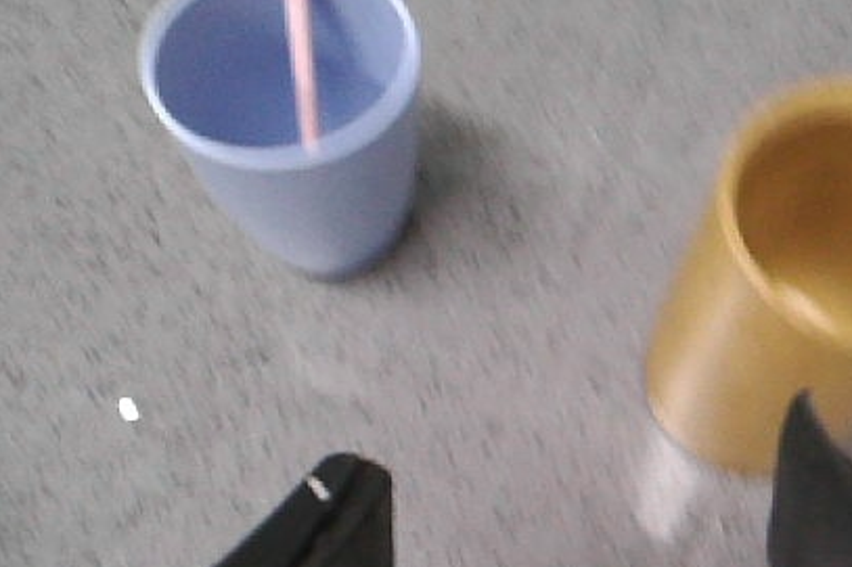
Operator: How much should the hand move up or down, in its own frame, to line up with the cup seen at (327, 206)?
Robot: Down: 3.1 centimeters.
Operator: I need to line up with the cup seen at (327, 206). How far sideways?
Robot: Left: 7.5 centimeters.
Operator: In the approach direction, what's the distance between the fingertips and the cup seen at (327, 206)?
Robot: 20.2 centimeters.
